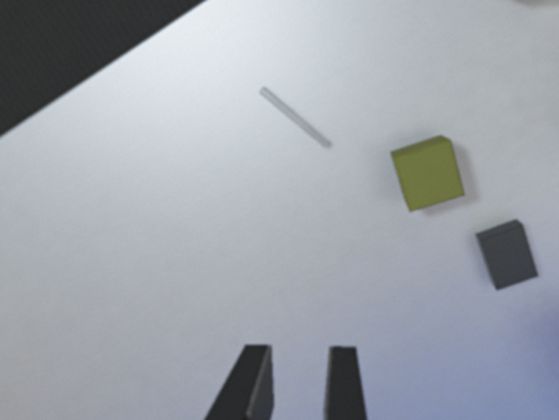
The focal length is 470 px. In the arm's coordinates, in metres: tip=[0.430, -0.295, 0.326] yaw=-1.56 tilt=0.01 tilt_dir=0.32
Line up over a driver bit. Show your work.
Driver bit: pixel (294, 116)
Spot straight below the gripper: (339, 167)
Gap right in the image ≈ -0.034 m
Gap up in the image ≈ 0.038 m
Image right, in the arm's axes = (cos(yaw), sin(yaw)) = (cos(-1.56), sin(-1.56)) = (0.011, -1.000)
Image up, in the arm's axes = (-sin(yaw), cos(yaw)) = (1.000, 0.011)
Move = gap right · image right + gap up · image up = -0.034 · (0.011, -1.000) + 0.038 · (1.000, 0.011) = (0.038, 0.034) m
New position = tip + move = (0.430, -0.295) + (0.038, 0.034) = (0.468, -0.261) m
Length of the move = √(0.038² + 0.034²) = 0.051 m
Lined up before moving (within 0.02 m)? 0.051 ≥ 0.02, so no
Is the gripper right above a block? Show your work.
Block: pixel (428, 173)
Spot straight below the gripper: (339, 167)
Gap right in the image ≈ 0.064 m
Gap up in the image ≈ 0.002 m
Image right, in the arm's axes = (cos(yaw), sin(yaw)) = (cos(-1.56), sin(-1.56)) = (0.011, -1.000)
Image up, in the arm's axes = (-sin(yaw), cos(yaw)) = (1.000, 0.011)
Move = gap right · image right + gap up · image up = 0.064 · (0.011, -1.000) + 0.002 · (1.000, 0.011) = (0.003, -0.064) m
New position = tip + move = (0.430, -0.295) + (0.003, -0.064) = (0.433, -0.359) m
Length of the move = √(0.003² + (-0.064)²) = 0.064 m
Lined up (within 0.02 m)? 0.064 ≥ 0.02, so no
